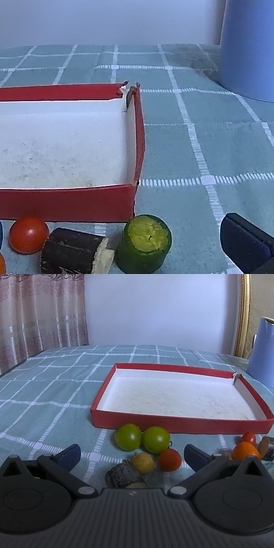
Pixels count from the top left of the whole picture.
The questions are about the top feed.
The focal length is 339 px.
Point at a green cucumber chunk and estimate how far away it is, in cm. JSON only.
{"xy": [146, 245], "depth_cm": 19.2}
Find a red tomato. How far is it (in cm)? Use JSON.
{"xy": [28, 234], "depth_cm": 21.0}
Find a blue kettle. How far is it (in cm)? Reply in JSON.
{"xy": [267, 20], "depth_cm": 39.6}
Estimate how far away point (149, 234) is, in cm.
19.7
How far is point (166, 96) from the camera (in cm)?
44.8
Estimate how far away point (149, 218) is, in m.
0.206
